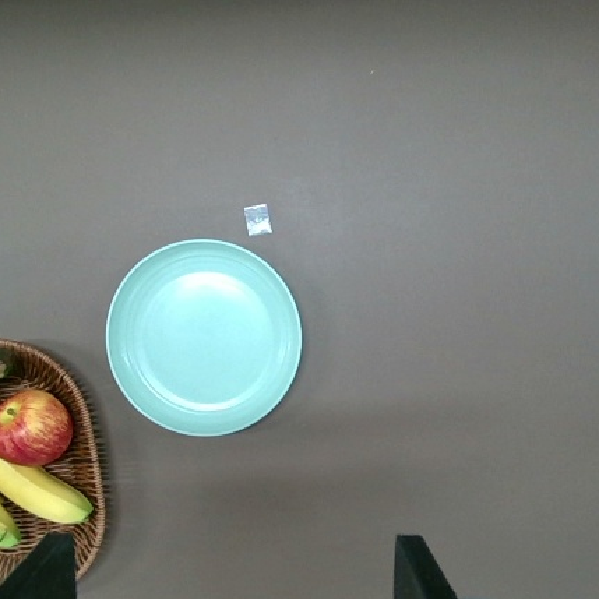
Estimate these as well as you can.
Between the plate seen at (203, 327) and the red-yellow apple, the tinier object in reality is the red-yellow apple.
To place the plate seen at (203, 327) at the red-yellow apple, the robot would have to move it horizontally to the left in the image.
Moving the red-yellow apple over to the small white scrap requires a horizontal shift in the frame to the right.
